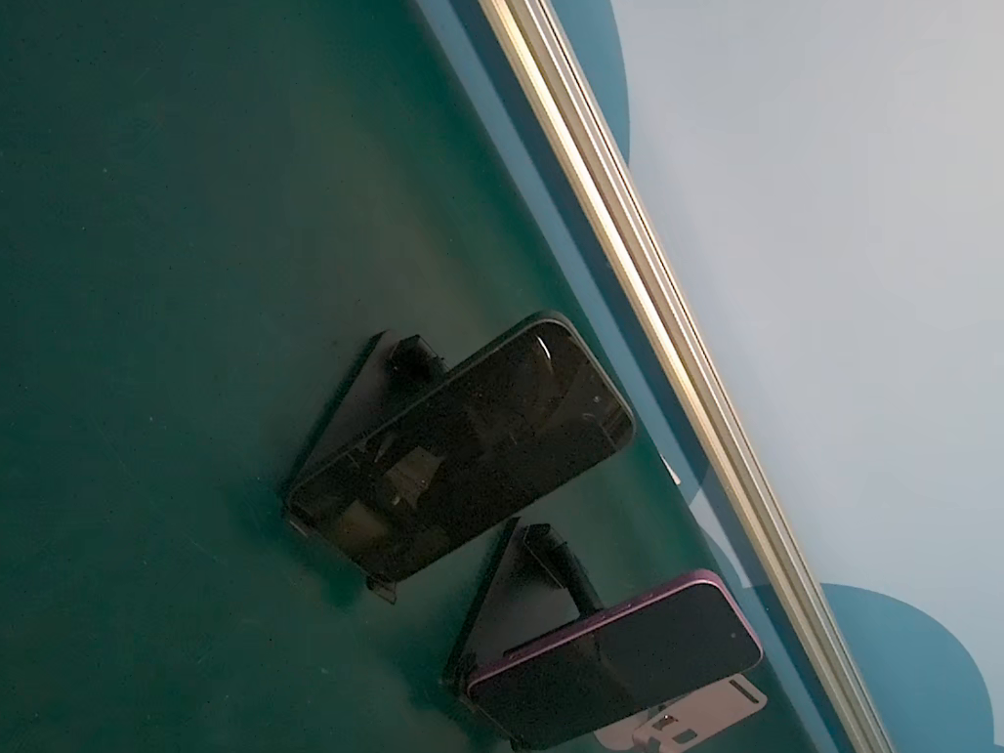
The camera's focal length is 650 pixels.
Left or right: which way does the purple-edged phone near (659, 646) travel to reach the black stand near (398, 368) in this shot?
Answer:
left
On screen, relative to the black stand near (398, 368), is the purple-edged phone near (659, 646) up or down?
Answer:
down
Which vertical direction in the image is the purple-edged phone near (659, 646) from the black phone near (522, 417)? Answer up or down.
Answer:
down
